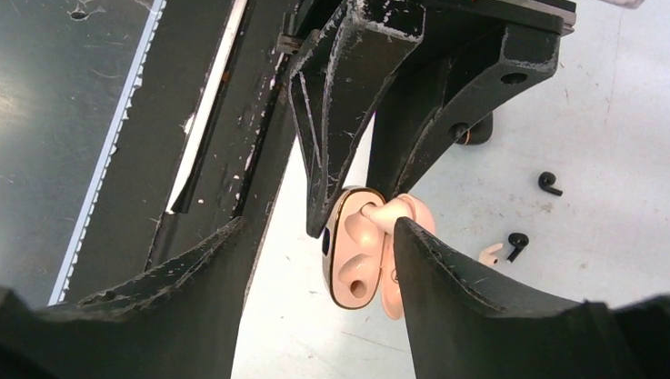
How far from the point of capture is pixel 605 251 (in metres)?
0.41

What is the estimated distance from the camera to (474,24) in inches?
4.55

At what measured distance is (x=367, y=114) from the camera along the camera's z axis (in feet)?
0.46

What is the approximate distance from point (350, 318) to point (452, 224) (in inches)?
5.29

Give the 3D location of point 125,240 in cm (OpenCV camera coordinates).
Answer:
(-18.7, 4.5, 34.1)

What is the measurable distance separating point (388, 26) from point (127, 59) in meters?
0.33

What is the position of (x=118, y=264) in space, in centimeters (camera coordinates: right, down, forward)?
(-19.1, 6.6, 33.9)

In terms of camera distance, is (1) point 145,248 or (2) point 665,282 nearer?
(1) point 145,248

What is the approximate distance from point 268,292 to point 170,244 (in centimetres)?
9.9

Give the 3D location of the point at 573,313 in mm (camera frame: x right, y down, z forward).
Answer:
(25, 13, 43)

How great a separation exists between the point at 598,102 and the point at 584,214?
121mm

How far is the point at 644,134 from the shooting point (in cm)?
42.8

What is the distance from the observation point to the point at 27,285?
329 millimetres

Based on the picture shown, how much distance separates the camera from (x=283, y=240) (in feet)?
1.20

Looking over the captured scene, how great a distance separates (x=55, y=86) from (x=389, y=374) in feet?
1.33

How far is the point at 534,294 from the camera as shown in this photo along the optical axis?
79mm

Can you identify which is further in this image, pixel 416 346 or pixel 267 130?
pixel 267 130

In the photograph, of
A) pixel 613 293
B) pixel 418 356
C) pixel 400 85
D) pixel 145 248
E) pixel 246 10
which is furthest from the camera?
pixel 613 293

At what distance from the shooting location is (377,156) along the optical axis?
192 mm

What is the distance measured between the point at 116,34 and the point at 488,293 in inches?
15.35

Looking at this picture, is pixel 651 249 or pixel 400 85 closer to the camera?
pixel 400 85

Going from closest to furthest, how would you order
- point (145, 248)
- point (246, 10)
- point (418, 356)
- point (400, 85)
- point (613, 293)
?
point (418, 356)
point (400, 85)
point (145, 248)
point (246, 10)
point (613, 293)

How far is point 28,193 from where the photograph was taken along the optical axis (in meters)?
0.33
